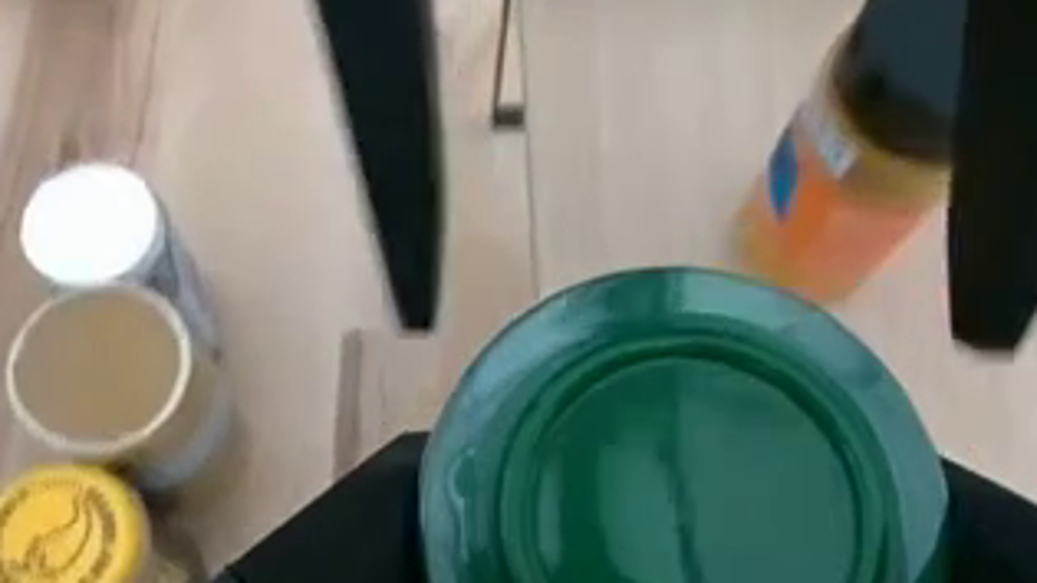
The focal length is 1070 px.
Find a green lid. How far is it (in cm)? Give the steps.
Location: (686, 485)
Edges: (426, 540), (939, 540)
Apparent size = 939 − 426 = 513 px
Actual size ≈ 4.2 cm
Distance = focal length × actual size ÷ apparent size = 1070 × 4.2 ÷ 513 = 8.8 cm
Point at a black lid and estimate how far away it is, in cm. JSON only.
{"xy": [900, 64], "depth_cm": 24.0}
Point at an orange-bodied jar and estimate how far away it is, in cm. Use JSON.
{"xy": [847, 189], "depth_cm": 27.4}
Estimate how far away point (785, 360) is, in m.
0.090
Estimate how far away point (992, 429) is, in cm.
33.1
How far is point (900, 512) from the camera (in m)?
0.087
